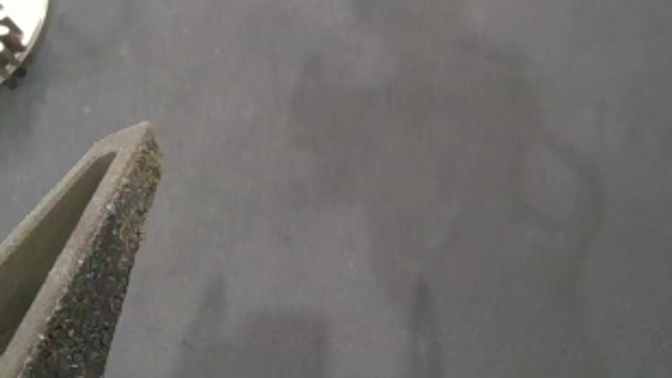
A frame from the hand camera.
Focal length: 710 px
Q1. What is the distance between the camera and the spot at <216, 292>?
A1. approximately 35.0 cm

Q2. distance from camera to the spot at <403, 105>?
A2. approximately 37.1 cm

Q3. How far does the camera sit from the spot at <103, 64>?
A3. approximately 36.1 cm

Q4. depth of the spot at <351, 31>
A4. approximately 37.5 cm

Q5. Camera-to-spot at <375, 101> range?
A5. approximately 37.0 cm

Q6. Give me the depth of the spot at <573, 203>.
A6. approximately 37.1 cm

